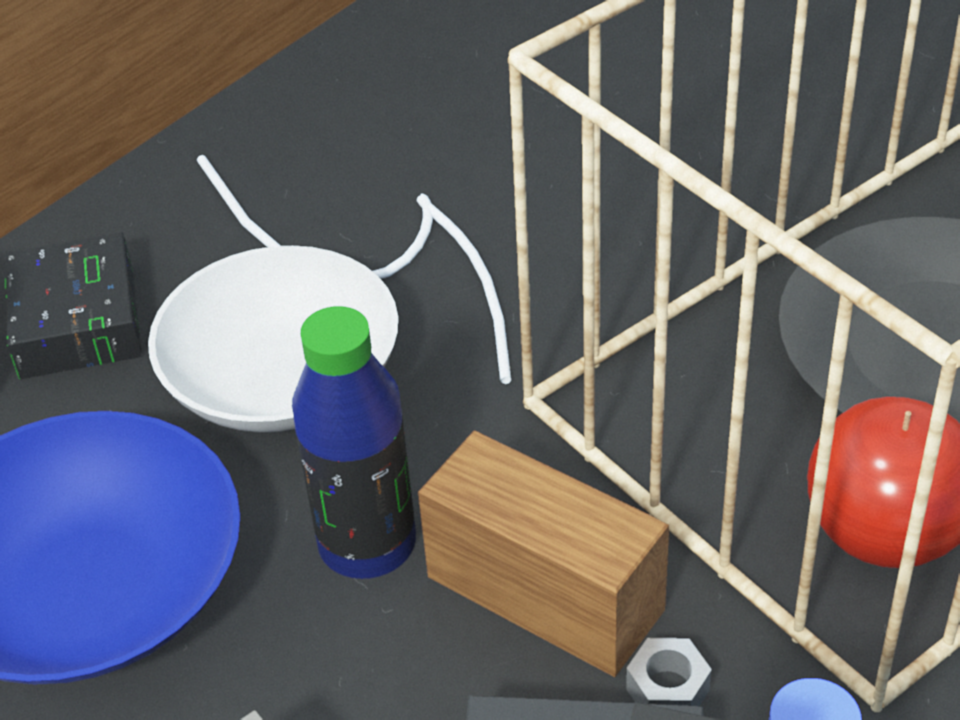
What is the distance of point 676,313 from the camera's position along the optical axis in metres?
0.919

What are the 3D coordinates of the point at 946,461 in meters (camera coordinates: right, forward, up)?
(0.208, 0.753, -0.045)

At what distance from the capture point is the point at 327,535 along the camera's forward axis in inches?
31.25

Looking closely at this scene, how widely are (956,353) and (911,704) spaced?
0.224m

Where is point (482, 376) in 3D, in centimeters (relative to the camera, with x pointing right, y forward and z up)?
(0.1, 90.0, -0.9)

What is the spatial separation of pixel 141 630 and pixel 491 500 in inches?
7.03

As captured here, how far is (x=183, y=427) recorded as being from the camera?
2.901 feet

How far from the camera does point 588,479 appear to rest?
846 mm

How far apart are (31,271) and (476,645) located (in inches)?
13.50

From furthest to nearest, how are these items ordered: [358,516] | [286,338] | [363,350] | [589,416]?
[286,338] > [589,416] > [358,516] > [363,350]

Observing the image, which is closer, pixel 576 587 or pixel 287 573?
pixel 576 587

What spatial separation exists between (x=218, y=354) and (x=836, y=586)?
1.144 feet

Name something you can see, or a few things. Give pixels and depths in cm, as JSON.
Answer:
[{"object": "nut", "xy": [672, 661], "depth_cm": 75.8}]

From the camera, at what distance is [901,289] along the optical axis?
92.5 cm

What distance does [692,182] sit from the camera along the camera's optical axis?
0.659 metres

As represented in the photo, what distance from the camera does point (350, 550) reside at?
0.794m

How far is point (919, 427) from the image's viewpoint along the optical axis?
0.761 meters

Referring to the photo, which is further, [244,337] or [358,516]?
[244,337]
